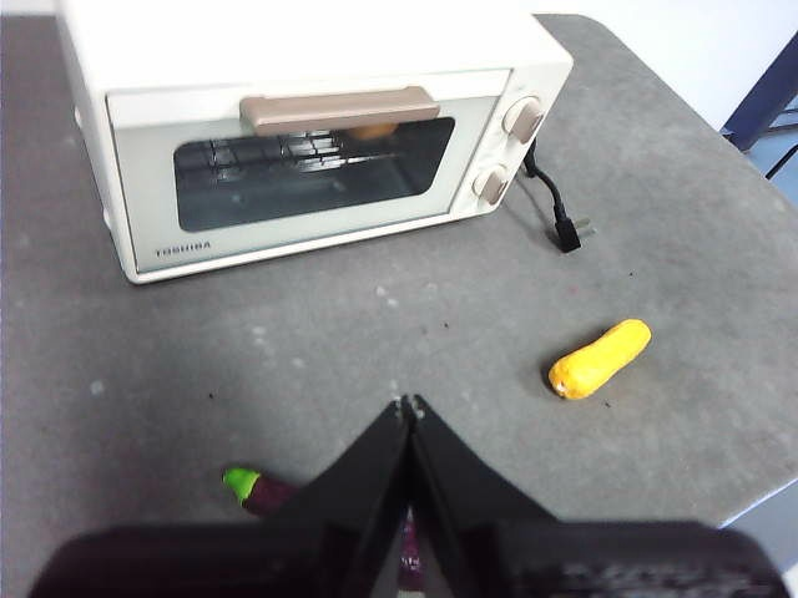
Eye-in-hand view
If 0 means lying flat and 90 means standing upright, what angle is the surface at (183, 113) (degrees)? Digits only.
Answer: 88
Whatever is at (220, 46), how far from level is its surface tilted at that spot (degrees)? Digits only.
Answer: 1
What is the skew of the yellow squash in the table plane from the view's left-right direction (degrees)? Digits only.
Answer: 35
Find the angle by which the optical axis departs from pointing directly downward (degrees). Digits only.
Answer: 39
